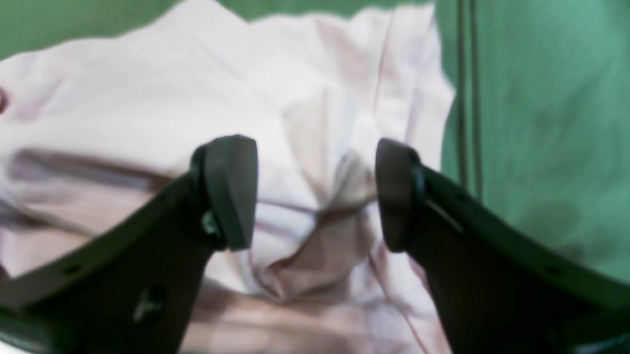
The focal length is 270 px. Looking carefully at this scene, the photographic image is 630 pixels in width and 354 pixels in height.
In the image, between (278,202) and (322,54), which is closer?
(278,202)

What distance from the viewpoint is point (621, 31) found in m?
0.141

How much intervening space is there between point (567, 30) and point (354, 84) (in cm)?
11.9

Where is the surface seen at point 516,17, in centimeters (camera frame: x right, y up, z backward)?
(10.9, 8.7, -14.5)

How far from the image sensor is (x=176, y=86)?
14.4 centimetres

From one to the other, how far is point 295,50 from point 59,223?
0.526 feet

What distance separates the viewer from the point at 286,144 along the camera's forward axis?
0.422 ft

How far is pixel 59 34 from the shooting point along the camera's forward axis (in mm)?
169

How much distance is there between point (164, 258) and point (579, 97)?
20.2 centimetres

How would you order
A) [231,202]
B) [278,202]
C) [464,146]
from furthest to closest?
[464,146]
[278,202]
[231,202]

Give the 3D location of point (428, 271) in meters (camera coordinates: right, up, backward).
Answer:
(0.035, -0.029, -0.082)

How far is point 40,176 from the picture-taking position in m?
0.137

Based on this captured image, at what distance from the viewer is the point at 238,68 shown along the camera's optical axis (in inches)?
5.78

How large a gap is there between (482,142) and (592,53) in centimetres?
7.6

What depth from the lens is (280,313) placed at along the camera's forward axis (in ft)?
0.453

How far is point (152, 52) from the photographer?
14.7 cm

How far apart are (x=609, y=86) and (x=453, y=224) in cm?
15.1

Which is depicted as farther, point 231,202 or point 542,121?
point 542,121

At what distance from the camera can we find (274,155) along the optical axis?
0.126 meters

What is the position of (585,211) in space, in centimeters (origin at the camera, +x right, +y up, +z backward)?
(13.8, -1.7, -13.6)

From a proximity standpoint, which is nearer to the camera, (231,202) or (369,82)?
(231,202)

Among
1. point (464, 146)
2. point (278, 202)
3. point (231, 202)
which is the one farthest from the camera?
point (464, 146)
